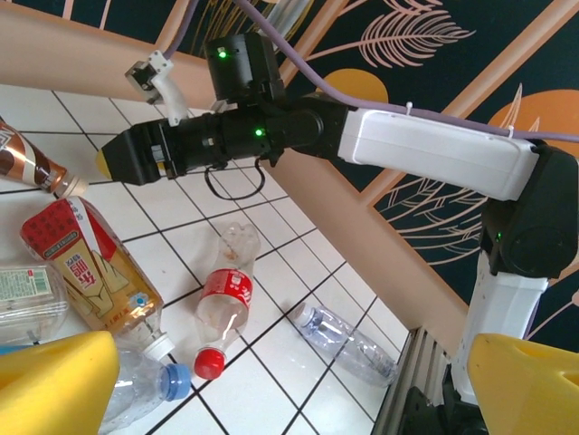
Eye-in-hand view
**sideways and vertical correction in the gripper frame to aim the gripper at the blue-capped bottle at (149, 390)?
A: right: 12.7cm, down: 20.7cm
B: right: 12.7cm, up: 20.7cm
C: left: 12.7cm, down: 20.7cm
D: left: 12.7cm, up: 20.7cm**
C

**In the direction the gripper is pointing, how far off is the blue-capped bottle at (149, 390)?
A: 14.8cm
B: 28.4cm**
A

